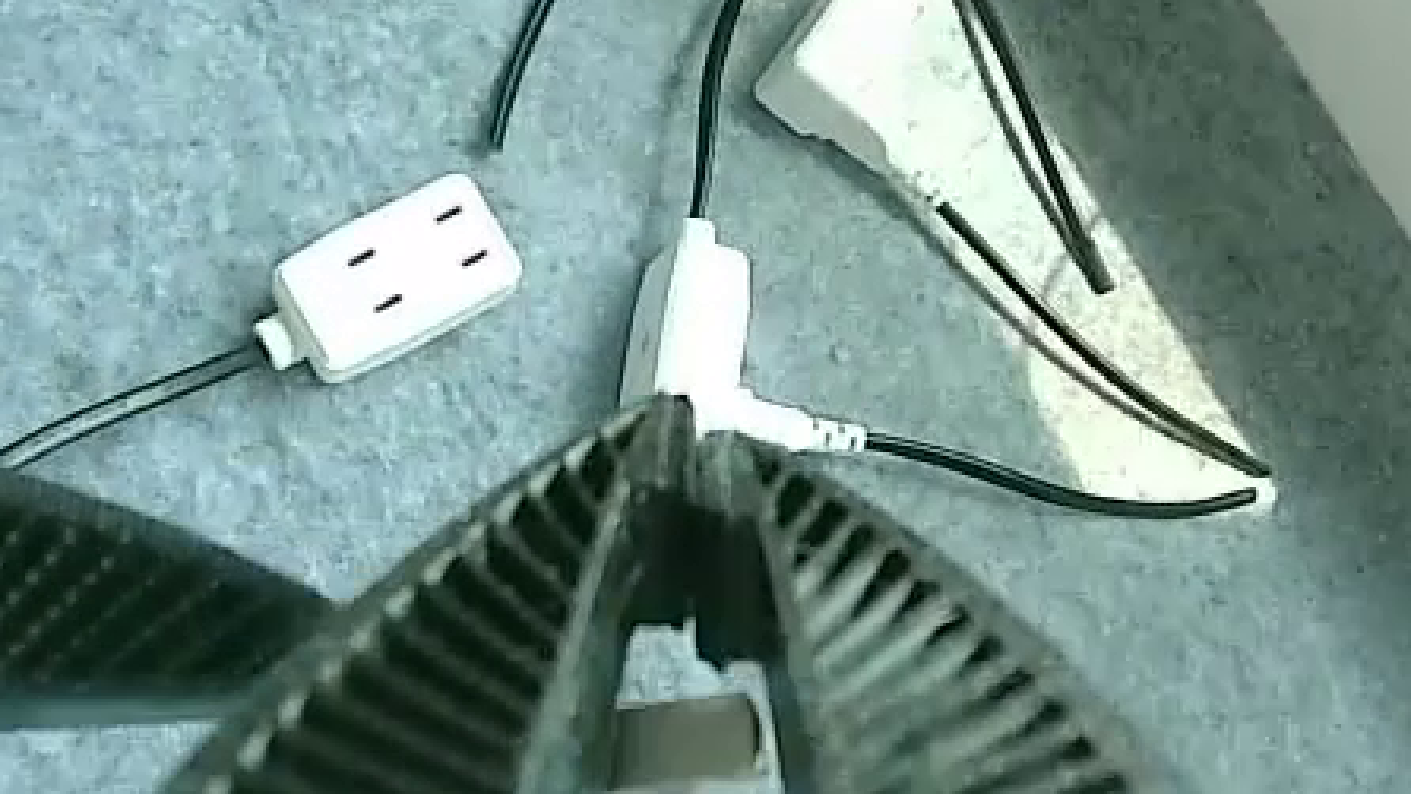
Side to side, the width of the outlet block at (397, 270) is about 3 cm.
In camera coordinates, the outlet block at (397, 270) has a depth of 29 cm.
